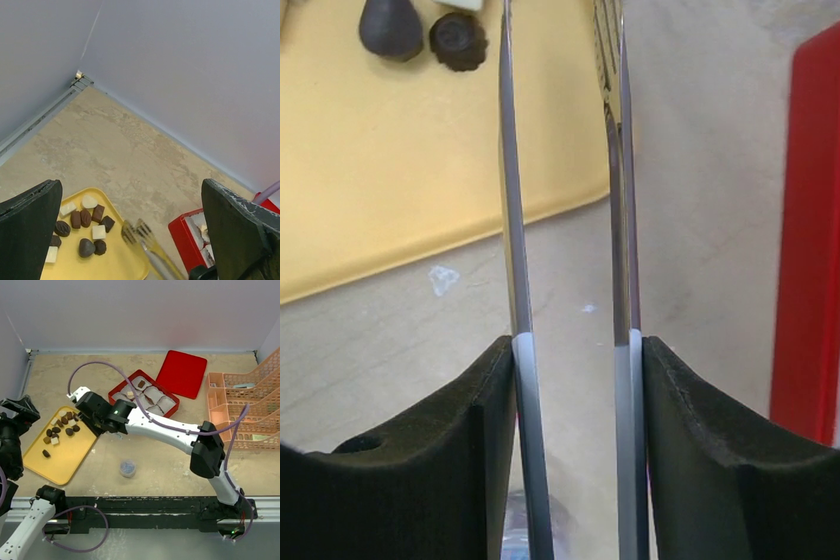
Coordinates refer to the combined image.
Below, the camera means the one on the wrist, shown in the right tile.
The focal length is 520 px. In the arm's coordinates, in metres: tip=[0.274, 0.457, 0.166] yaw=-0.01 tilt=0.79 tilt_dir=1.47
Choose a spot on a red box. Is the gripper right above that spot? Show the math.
Red box: at (811, 237)
Going straight down, the gripper lands at: (557, 291)
Gap right in the picture ≈ 0.132 m
Gap up in the picture ≈ 0.031 m
Picture right, in the arm's axes = (cos(yaw), sin(yaw)) = (cos(-0.01), sin(-0.01)) = (1.000, -0.010)
Picture up, in the arm's axes = (-sin(yaw), cos(yaw)) = (0.010, 1.000)
Move = gap right * picture right + gap up * picture up = 0.132 * (1.000, -0.010) + 0.031 * (0.010, 1.000) = (0.132, 0.030) m
Target = tip + move = (0.274, 0.457) + (0.132, 0.030) = (0.406, 0.487) m
Distance to move = sqrt(0.132^2 + 0.030^2) = 0.135 m
Lined up (within 0.02 m)? 0.135 >= 0.02, so no
